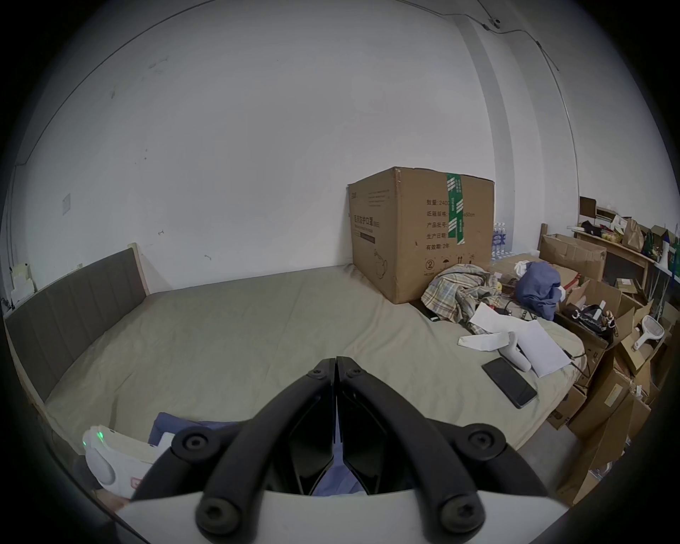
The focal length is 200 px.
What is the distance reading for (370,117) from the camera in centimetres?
100.3

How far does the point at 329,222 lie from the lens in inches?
46.68

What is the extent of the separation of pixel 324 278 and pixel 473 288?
2.330ft

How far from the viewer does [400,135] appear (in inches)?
42.37

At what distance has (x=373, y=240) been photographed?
2.889 feet

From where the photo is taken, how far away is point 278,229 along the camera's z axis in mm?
1132

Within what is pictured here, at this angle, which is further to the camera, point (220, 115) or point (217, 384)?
point (220, 115)

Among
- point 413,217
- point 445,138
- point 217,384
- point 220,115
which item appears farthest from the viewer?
point 445,138

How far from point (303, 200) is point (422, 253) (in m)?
0.748

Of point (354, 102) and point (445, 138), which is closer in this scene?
point (354, 102)

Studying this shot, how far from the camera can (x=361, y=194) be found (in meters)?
0.940

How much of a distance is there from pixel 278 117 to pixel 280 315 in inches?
42.74

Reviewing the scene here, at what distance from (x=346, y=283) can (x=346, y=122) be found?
3.142ft

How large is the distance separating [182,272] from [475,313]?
61.01 inches

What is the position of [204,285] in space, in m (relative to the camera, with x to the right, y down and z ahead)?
(-0.837, 0.082, 1.060)

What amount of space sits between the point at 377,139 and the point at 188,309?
140.6cm

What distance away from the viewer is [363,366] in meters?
0.448

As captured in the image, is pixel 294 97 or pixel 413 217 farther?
pixel 294 97

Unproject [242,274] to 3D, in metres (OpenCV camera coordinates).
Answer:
(-0.605, 0.012, 1.161)

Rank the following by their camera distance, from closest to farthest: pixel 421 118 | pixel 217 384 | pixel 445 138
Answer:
pixel 217 384 → pixel 421 118 → pixel 445 138

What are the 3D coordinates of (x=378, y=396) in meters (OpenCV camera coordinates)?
(0.015, 0.048, 0.068)

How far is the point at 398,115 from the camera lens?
1.023 m

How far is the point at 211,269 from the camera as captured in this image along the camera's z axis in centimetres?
110.6
